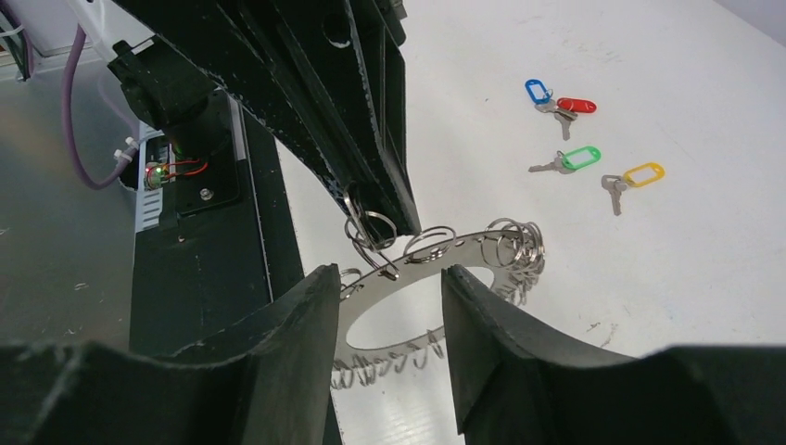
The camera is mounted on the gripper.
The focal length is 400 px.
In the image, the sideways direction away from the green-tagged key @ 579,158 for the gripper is left.
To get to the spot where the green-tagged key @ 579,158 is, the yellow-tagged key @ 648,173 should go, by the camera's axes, 7 cm to the left, 2 cm up and 2 cm forward.
